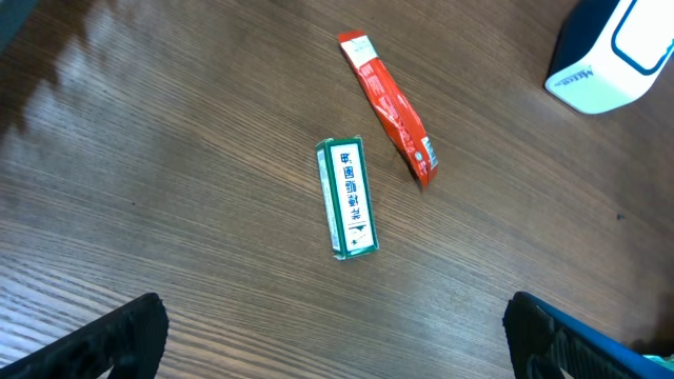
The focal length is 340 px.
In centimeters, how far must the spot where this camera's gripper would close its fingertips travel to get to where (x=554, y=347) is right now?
5.3

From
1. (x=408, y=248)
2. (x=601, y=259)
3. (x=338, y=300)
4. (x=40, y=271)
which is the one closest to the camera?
(x=40, y=271)

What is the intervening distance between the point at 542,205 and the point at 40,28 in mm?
474

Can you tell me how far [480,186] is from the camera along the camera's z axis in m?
0.351

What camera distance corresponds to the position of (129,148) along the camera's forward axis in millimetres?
248

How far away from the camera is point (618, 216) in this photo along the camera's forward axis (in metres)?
0.420

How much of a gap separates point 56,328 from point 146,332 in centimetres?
21.2

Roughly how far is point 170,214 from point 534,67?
40.2 cm

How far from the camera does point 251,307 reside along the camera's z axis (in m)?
0.272

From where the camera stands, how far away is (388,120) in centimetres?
30.5

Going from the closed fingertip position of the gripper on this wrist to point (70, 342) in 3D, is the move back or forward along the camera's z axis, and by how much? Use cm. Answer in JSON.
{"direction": "back", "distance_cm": 3.0}

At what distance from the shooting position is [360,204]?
0.274 meters

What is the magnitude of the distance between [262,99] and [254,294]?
0.158 m

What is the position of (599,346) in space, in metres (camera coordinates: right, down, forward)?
(0.050, 0.030, 0.064)

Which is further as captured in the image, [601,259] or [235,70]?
[601,259]

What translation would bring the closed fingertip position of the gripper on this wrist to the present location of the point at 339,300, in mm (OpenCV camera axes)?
(2, 62, 201)

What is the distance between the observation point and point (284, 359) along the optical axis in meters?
0.279

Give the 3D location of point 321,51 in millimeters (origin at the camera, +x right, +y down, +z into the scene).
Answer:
(-15, -122, 300)

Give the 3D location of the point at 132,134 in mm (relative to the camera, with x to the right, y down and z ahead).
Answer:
(-151, -41, 249)

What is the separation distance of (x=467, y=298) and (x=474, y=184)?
0.114 m

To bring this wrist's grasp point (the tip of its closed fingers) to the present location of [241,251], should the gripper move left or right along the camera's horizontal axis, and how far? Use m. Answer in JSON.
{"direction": "left", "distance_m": 0.076}

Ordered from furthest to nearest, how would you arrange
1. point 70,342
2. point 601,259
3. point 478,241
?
point 601,259
point 478,241
point 70,342

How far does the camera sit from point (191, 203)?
260 mm

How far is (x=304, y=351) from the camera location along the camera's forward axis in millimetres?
285

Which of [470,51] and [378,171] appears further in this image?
[470,51]

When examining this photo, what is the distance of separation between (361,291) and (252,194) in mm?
128

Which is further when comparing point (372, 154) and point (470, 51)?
point (470, 51)
